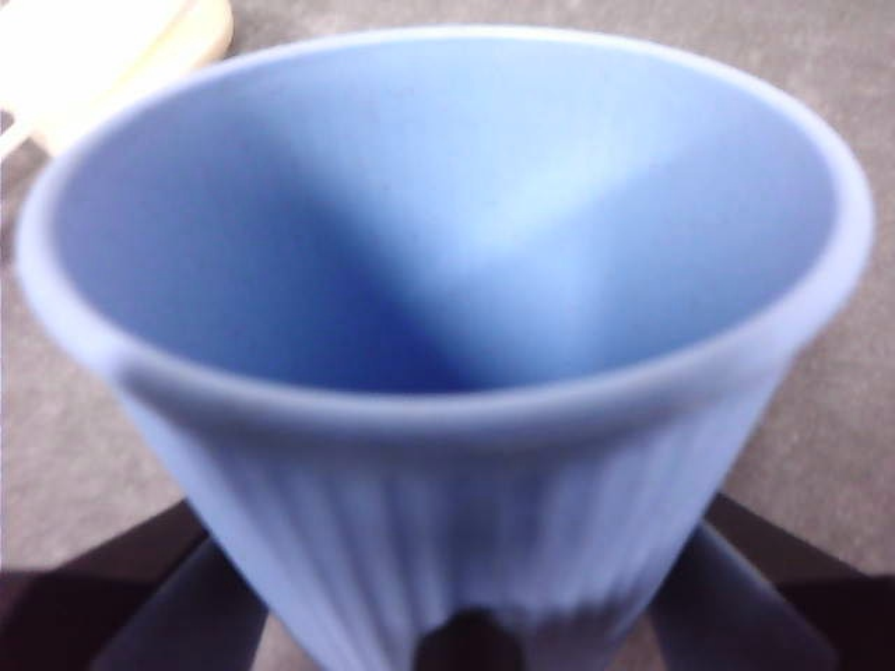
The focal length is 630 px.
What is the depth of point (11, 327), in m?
0.182
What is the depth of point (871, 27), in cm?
20.6
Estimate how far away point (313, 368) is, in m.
0.110
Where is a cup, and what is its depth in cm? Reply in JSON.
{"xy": [449, 306], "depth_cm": 11.6}
